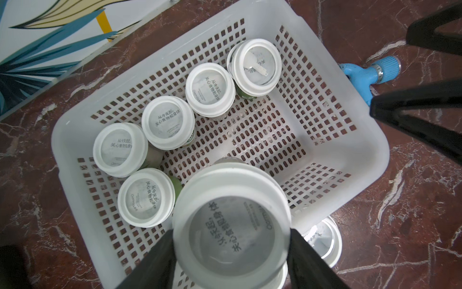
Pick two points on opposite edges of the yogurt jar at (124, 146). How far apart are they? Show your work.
Actual size: about 6.7 cm
Edge pixels: (117, 123), (133, 172)
Size in the image = sqrt((133 - 117)^2 + (172 - 123)^2) = 52 px
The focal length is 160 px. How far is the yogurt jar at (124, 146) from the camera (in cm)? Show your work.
Depth = focal length * actual size / size in the image = 160 * 6.7 / 52 = 20.6 cm
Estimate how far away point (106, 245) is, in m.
0.19
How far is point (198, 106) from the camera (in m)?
0.22
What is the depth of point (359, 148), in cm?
20.2
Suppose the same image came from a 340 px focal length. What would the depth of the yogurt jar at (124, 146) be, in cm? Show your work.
Depth = focal length * actual size / size in the image = 340 * 6.7 / 52 = 43.8 cm
